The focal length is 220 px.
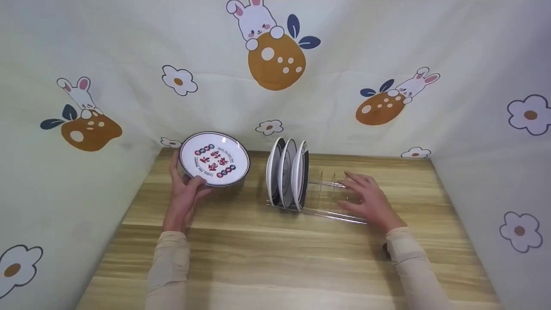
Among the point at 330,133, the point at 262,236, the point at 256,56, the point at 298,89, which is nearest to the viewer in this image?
the point at 256,56

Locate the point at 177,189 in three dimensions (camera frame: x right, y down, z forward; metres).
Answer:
(-0.242, 0.086, 0.533)

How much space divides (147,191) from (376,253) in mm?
715

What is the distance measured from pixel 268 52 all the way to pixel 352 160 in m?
0.510

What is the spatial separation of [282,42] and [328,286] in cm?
56.5

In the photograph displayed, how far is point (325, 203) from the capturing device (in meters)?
0.691

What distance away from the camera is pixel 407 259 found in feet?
1.625

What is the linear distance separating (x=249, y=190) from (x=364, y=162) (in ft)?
1.383

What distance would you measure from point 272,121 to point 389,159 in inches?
18.18

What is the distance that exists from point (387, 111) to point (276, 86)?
1.083ft

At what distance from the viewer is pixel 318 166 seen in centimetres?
79.9

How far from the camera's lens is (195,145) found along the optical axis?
0.655 m

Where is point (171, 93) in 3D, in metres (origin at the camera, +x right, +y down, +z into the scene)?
(-0.287, -0.160, 0.600)

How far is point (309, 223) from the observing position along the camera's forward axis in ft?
2.156

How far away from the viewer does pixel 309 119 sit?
68.0 cm

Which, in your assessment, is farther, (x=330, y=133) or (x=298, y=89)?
(x=330, y=133)

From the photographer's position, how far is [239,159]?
2.224 ft

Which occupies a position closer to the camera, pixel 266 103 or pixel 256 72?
pixel 256 72

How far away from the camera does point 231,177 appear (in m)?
0.625

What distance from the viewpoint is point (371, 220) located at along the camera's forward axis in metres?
0.567

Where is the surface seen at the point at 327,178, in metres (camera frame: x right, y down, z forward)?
(0.164, 0.083, 0.761)

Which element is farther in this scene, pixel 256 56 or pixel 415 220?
pixel 415 220

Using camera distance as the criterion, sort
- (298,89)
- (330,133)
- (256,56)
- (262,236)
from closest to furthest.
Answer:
(256,56) → (298,89) → (262,236) → (330,133)
